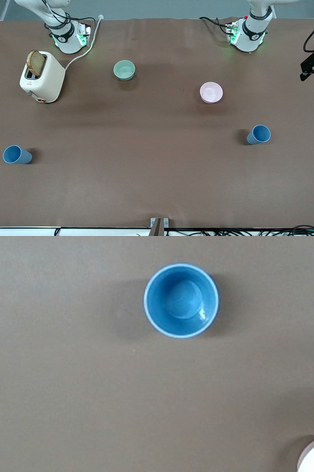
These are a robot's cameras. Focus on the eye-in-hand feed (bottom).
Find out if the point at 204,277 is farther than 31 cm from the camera Yes
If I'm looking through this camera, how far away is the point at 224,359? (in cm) 62.4 cm
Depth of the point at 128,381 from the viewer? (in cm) 63.4 cm
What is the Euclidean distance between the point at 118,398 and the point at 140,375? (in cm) 4.4 cm
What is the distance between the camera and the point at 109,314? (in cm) 62.5 cm
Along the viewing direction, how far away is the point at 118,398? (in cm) 63.8 cm
